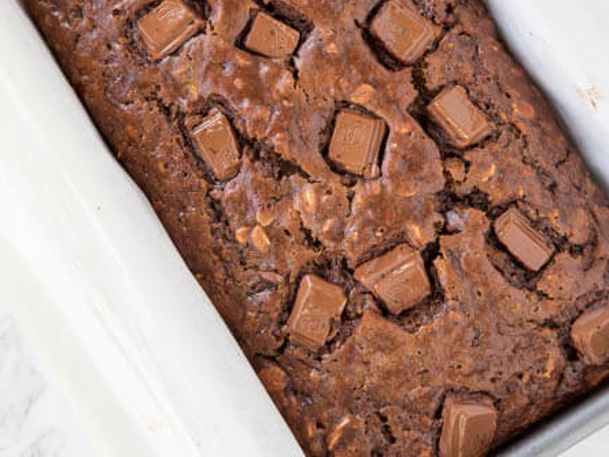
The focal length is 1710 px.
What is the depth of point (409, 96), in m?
0.539
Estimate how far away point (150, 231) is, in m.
0.529
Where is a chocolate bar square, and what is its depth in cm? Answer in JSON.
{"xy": [316, 312], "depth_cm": 52.9}
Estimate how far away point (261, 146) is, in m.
0.532
